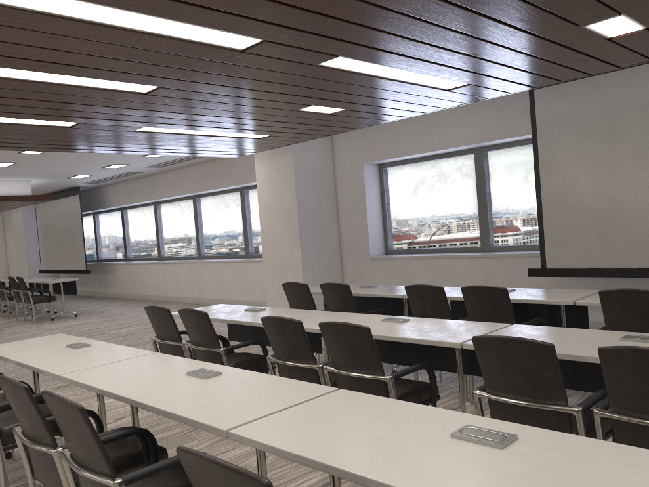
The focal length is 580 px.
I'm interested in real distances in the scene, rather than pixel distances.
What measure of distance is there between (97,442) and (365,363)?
4.97 feet

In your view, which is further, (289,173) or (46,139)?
(289,173)

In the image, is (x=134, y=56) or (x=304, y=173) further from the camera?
(x=304, y=173)

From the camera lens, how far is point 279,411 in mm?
2213

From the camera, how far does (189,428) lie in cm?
445

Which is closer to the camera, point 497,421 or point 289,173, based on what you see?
point 497,421

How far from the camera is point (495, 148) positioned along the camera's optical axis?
7696 mm

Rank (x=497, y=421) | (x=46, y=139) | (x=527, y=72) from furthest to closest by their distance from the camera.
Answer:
(x=46, y=139) → (x=527, y=72) → (x=497, y=421)

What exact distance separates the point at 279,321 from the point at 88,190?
13848mm

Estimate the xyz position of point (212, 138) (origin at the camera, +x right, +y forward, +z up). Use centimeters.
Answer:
(-118, 612, 110)

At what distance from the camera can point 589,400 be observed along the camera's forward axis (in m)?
2.43

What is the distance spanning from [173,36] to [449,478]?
2421 millimetres

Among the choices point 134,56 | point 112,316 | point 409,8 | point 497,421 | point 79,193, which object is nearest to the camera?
point 497,421

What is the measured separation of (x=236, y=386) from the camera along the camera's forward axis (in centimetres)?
259

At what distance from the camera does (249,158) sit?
35.4 feet

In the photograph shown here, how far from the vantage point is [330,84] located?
416 cm

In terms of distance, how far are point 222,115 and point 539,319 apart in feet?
9.94

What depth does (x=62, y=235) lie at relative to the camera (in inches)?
619

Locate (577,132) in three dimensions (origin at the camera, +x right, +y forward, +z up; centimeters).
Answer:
(259, 595, 114)

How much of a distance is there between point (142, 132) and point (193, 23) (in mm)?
2925

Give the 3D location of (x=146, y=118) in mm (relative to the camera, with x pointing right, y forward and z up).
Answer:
(-1475, 4815, 1037)

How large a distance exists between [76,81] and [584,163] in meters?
4.80

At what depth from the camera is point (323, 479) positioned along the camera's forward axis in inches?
133
